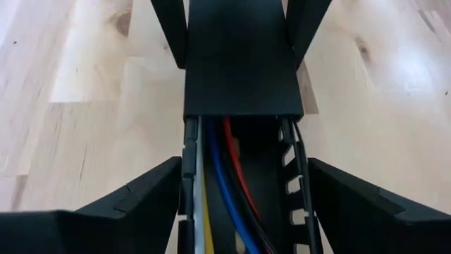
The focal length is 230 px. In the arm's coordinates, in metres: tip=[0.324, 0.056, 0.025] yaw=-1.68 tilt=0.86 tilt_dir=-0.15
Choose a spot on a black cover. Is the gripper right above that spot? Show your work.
Black cover: at (242, 57)
Where the gripper would land: (245, 176)
Offset right in the picture ≈ -0.005 m
Offset up in the picture ≈ 0.044 m
Picture right, in the arm's axes = (cos(yaw), sin(yaw)) = (cos(-1.68), sin(-1.68)) = (-0.109, -0.994)
Picture up, in the arm's axes = (-sin(yaw), cos(yaw)) = (0.994, -0.109)
Move = offset right · picture right + offset up · picture up = -0.005 · (-0.109, -0.994) + 0.044 · (0.994, -0.109) = (0.044, 0.000) m
Target = tip + move = (0.324, 0.056) + (0.044, 0.000) = (0.368, 0.056) m
Length of the move = √(0.044² + 0.000²) = 0.044 m
Lined up (within 0.02 m)? 0.044 ≥ 0.02, so no
